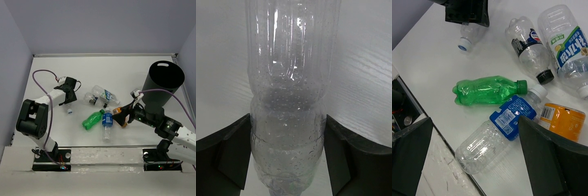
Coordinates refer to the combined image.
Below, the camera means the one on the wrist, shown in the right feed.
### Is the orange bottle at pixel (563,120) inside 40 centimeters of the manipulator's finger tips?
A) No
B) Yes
B

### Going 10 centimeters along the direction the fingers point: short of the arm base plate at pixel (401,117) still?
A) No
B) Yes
B

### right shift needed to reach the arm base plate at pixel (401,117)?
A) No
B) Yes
A

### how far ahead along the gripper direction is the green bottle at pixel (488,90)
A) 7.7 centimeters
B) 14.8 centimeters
B

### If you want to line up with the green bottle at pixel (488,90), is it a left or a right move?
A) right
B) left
A

